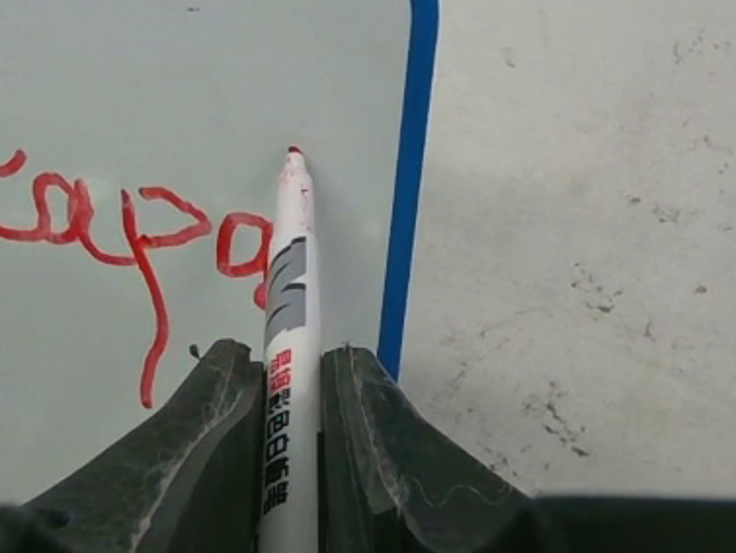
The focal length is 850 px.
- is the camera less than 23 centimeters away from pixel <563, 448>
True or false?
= False
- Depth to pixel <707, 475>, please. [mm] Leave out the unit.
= 317
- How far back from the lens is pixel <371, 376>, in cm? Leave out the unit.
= 12.2
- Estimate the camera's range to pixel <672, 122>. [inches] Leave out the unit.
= 15.1
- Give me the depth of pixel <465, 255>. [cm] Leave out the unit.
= 35.1
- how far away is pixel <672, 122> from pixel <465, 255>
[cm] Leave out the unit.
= 11.6
